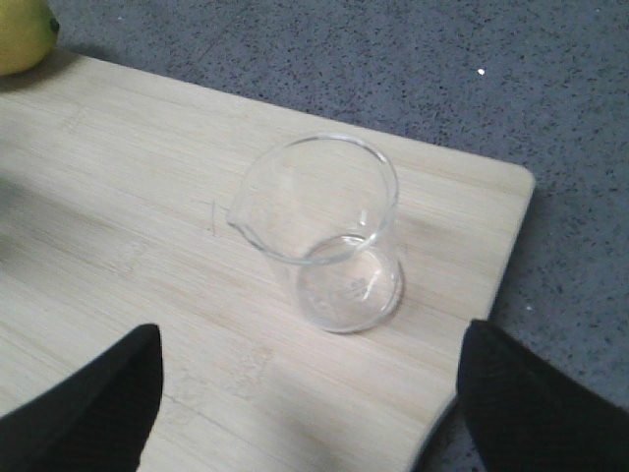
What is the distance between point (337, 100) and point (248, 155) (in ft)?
0.225

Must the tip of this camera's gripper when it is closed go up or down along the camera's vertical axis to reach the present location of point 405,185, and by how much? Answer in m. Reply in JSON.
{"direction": "up", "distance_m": 0.049}

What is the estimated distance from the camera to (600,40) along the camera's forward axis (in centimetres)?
26.4

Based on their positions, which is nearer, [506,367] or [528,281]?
[506,367]

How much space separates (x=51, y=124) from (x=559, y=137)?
275 mm

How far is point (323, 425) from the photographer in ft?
0.532

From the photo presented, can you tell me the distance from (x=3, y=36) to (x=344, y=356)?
0.869 feet

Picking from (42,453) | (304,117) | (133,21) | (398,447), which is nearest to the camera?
(42,453)

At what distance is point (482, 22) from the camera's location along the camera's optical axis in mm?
291

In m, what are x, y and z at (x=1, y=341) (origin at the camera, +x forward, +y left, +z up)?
(0.206, 0.134, -0.049)

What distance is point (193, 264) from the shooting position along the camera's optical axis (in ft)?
0.688

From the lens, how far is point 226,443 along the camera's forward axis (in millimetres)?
165

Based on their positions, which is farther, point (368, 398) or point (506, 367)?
point (368, 398)

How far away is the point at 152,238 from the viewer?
22.3 cm

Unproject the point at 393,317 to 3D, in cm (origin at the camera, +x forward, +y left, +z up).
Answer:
(17.9, -2.8, -3.4)

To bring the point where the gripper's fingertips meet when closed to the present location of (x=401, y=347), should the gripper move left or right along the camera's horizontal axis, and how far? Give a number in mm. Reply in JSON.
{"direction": "right", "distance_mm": 29}

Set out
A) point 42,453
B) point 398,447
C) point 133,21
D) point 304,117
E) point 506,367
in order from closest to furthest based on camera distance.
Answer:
point 42,453 < point 506,367 < point 398,447 < point 304,117 < point 133,21

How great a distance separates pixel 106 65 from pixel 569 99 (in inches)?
10.58

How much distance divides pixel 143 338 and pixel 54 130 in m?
0.223

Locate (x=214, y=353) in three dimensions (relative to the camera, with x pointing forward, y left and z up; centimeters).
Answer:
(18.4, 3.9, -4.9)

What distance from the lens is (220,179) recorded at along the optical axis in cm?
23.5

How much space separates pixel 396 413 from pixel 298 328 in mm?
47

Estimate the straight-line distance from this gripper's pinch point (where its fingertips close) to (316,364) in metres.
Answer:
0.060

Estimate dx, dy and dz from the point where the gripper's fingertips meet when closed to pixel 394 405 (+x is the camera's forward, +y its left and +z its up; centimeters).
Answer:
(4.4, -2.5, -2.8)

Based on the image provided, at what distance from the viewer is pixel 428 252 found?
19.1 centimetres

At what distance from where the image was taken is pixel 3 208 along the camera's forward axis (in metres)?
0.252

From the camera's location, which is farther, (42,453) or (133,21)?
(133,21)
